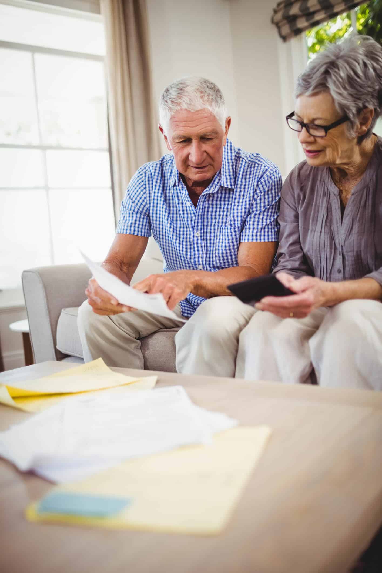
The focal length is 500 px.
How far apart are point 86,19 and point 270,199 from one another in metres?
2.65

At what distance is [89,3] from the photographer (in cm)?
345

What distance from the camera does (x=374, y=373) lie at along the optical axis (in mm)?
1072

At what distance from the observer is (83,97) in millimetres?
3625

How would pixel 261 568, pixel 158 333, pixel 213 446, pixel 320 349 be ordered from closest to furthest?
pixel 261 568
pixel 213 446
pixel 320 349
pixel 158 333

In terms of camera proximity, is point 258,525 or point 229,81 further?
point 229,81

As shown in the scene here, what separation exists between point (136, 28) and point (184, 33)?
47cm

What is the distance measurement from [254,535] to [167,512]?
80mm

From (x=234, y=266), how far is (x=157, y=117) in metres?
2.34

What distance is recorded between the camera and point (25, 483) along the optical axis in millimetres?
546

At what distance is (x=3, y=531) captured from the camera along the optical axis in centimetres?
45

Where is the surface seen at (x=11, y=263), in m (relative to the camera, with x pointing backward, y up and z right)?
(-3.33, 0.15, -1.19)

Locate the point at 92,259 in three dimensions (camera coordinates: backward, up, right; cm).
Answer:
(-369, 20, -72)

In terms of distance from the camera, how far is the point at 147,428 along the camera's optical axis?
2.08 feet

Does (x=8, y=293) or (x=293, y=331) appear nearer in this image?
(x=293, y=331)

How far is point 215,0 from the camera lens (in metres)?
4.02

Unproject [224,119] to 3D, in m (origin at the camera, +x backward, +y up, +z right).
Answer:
(-1.63, 0.55, 0.11)

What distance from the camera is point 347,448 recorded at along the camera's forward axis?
578mm

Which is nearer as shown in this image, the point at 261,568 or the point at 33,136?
the point at 261,568

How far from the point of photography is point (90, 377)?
977mm

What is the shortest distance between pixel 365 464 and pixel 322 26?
365cm

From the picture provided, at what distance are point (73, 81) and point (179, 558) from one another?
3.70 m

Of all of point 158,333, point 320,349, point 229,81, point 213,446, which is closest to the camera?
point 213,446
